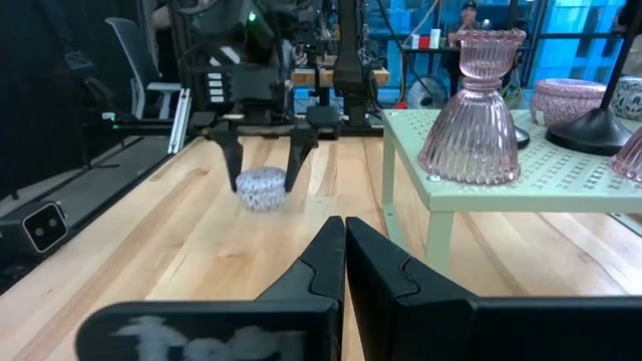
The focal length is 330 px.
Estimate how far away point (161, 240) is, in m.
0.39
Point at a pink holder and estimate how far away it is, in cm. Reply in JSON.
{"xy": [625, 160], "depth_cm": 22.0}
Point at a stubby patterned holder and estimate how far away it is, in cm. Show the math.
Pixel: (262, 181)
Opposite edges: (237, 190), (284, 190)
Apparent span = 284 - 237 = 47 px
True span ≈ 5.4 cm
Distance = focal length · true span / apparent span = 330 · 5.4 / 47 = 37.9 cm
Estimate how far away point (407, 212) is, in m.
0.44
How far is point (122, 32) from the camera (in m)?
1.95
